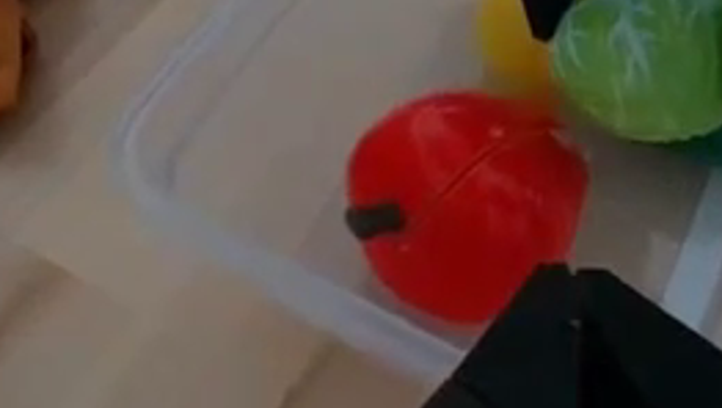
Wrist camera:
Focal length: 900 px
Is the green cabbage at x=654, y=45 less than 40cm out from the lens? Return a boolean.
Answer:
True
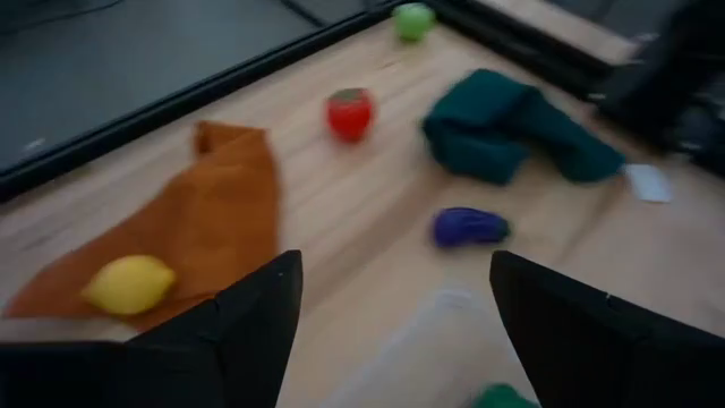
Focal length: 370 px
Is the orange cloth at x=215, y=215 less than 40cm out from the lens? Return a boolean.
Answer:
True
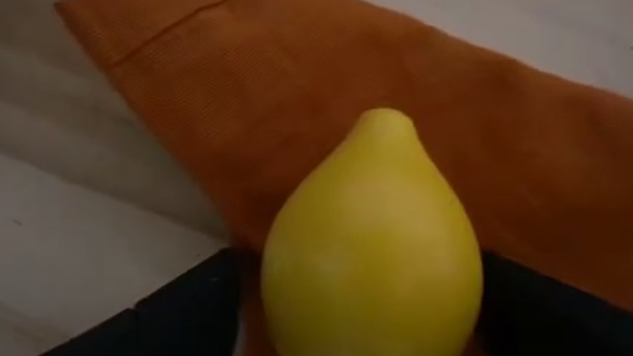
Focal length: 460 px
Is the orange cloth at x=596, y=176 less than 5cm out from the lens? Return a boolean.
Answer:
False
